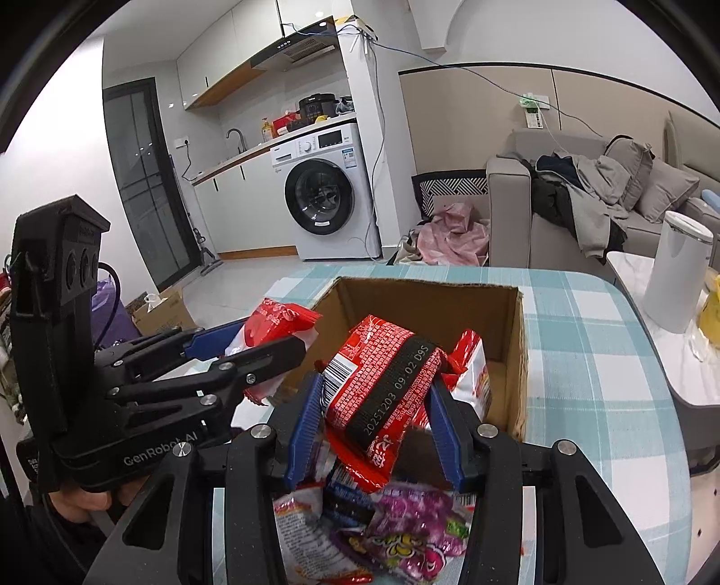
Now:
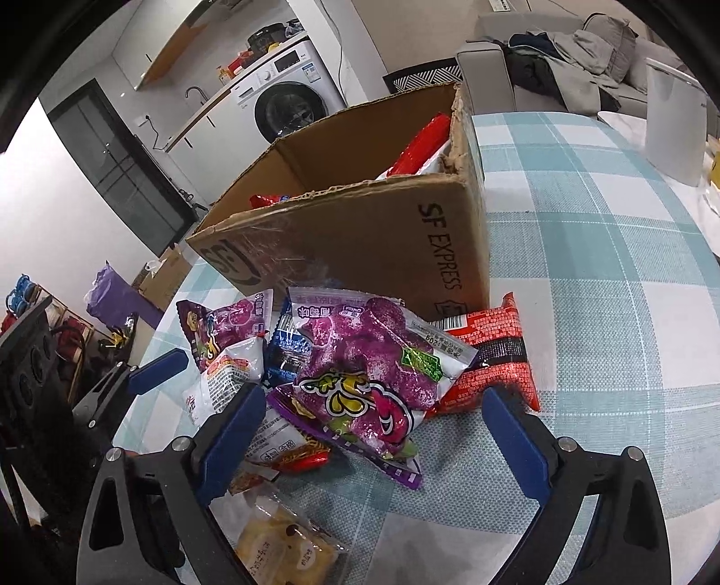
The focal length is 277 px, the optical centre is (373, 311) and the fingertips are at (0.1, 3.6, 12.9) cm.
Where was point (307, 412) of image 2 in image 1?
[360, 548]
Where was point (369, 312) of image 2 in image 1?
[429, 499]
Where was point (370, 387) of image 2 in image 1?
[423, 544]
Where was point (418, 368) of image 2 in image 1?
[455, 533]
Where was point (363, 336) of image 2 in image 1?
[426, 516]
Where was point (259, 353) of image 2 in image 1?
[320, 499]
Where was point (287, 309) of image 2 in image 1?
[340, 464]
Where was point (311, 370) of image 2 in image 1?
[384, 532]
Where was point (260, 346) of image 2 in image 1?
[320, 494]
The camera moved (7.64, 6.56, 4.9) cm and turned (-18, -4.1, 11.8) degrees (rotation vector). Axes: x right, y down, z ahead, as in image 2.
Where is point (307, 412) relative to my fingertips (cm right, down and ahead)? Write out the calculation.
In image 1: (360, 548)
Lens distortion: too large to triangulate
Depth ≈ 15.9 cm
Right of the camera ≈ -4.1 cm
Down from the camera ≈ 6.2 cm
From the fingertips = (right, down, depth) - fingertips = (-4.1, 6.2, 15.9) - (0.1, 3.6, 12.9) = (-4.2, 2.6, 3.0) cm
Would the fingertips close on that exact spot? no
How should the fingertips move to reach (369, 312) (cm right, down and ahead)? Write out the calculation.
In image 1: (429, 499)
Lens distortion: too large to triangulate
Depth ≈ 14.1 cm
Right of the camera = (x - centre x) · depth / focal length = (369 - 373) · 14.1 / 277 = -0.2 cm
Down from the camera = (y - centre y) · depth / focal length = (312 - 311) · 14.1 / 277 = 0.1 cm
From the fingertips = (right, down, depth) - fingertips = (-0.2, 0.1, 14.1) - (0.1, 3.6, 12.9) = (-0.3, -3.5, 1.2) cm
Would the fingertips close on that exact spot? no
